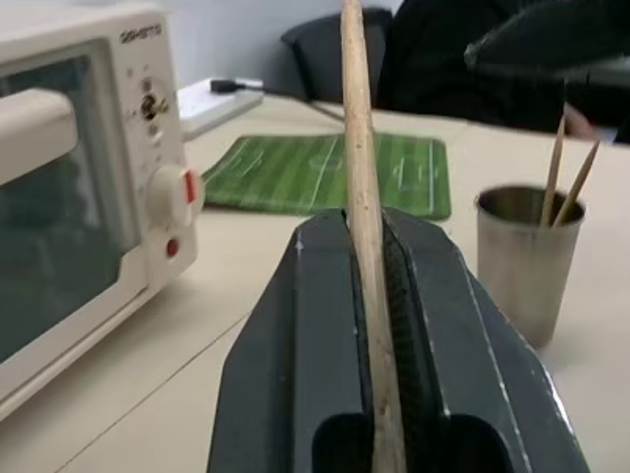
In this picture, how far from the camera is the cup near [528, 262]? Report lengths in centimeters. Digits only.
34.6

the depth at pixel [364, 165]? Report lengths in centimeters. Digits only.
9.6

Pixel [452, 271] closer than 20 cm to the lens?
yes

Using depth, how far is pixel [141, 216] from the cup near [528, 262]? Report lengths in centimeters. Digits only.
21.9

